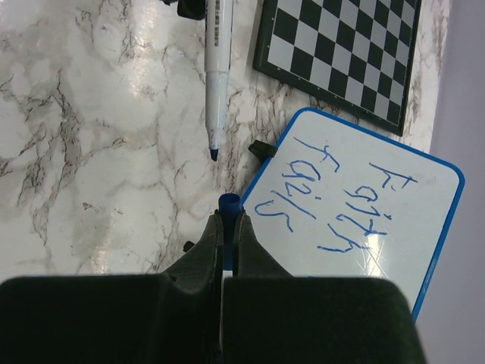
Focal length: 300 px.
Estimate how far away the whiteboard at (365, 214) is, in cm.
32.0
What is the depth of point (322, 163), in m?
0.356
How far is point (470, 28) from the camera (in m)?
0.607
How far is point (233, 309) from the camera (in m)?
0.032
